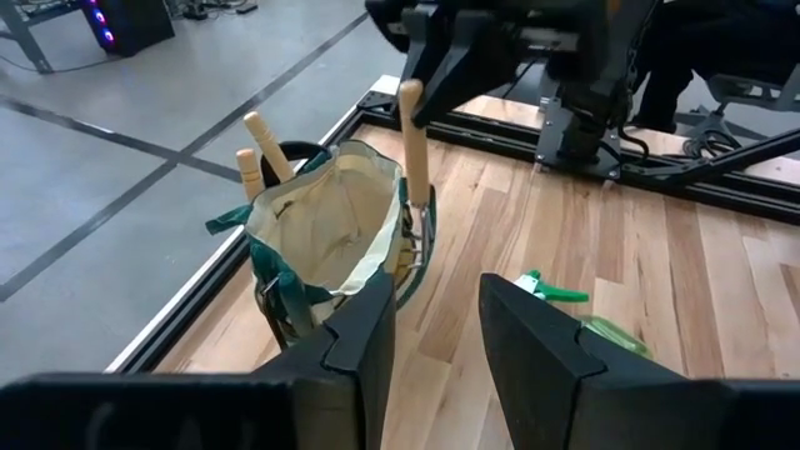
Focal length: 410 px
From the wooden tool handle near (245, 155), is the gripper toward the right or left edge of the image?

right

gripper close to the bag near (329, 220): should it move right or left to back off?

right

